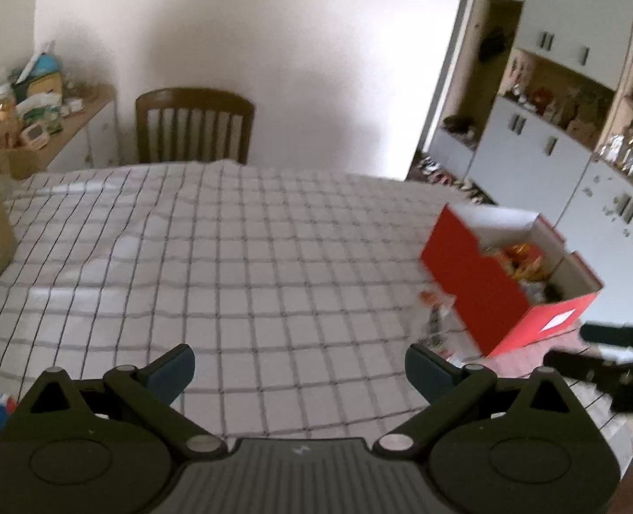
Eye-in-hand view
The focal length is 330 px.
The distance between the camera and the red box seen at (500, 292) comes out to 371mm.
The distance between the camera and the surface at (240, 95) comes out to 1119mm.
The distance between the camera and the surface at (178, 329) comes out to 337mm.
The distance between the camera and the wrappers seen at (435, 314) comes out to 369mm.
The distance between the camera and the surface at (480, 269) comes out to 407mm.
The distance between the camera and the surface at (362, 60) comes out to 1126mm.
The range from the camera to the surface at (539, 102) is 2034mm.
